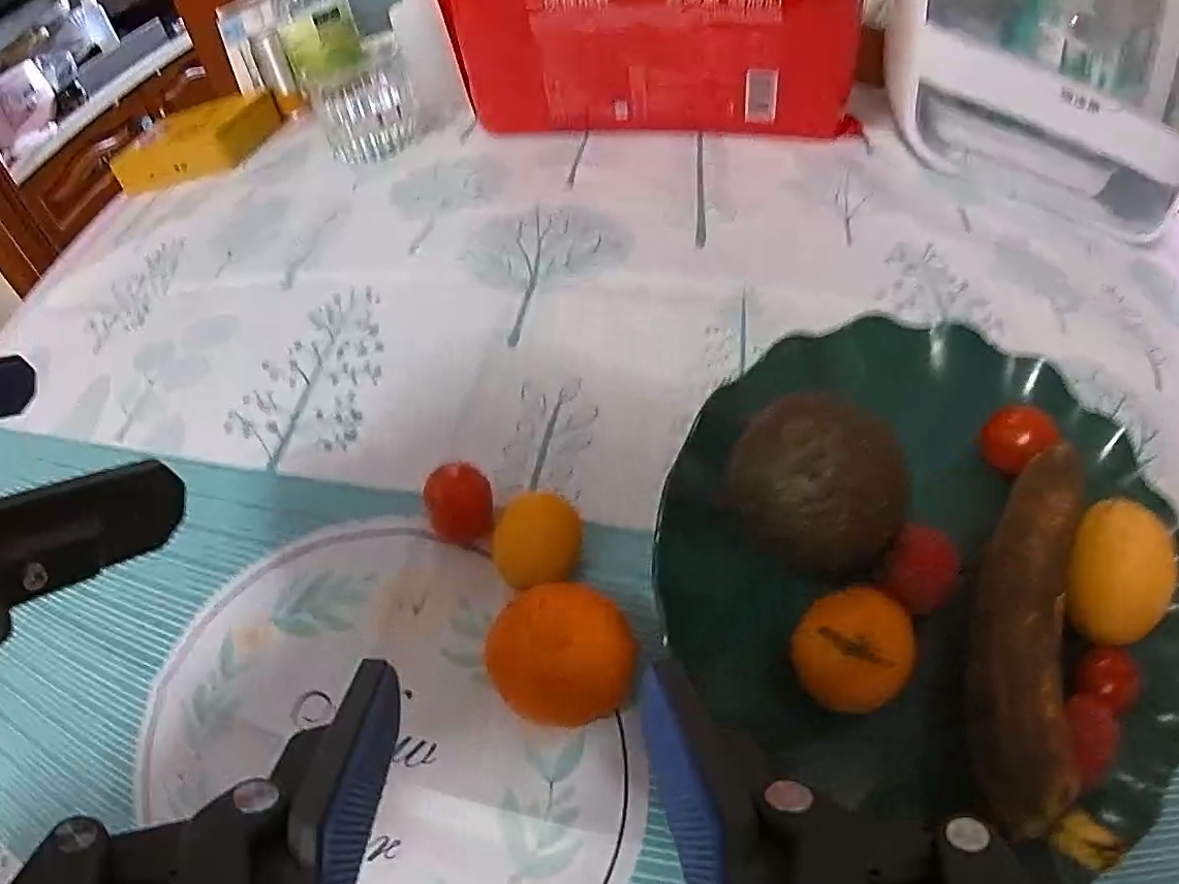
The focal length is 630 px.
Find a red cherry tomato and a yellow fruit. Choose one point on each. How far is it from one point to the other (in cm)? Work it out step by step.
Red cherry tomato: at (456, 492), depth ~ 23.0 cm
Yellow fruit: at (536, 533), depth ~ 21.2 cm
Gap across the image ~ 3.2 cm
Depth gap = 23.0 - 21.2 = 1.8 cm
Straight-line distance = sqrt(gap across the image**2 + depth gap**2) = sqrt(3.2**2 + 1.8**2) = 3.7 cm
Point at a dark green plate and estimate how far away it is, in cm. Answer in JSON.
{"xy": [732, 608], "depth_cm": 19.9}
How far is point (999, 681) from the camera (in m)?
0.145
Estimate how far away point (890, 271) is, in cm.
28.8
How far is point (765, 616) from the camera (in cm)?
19.9
